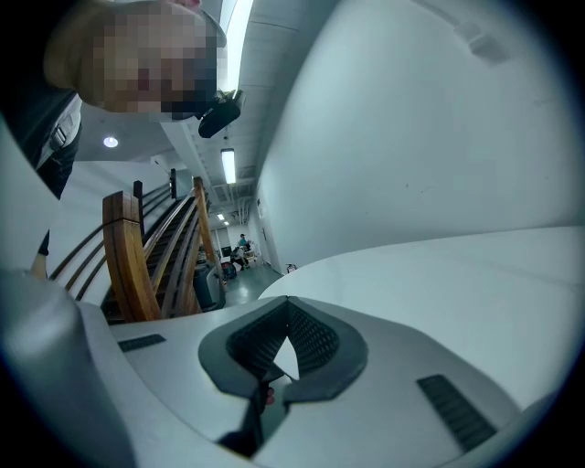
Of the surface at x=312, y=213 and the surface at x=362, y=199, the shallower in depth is the surface at x=362, y=199.
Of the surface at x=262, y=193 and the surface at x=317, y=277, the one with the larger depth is the surface at x=262, y=193.
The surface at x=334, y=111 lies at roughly 26.1 inches from the camera.
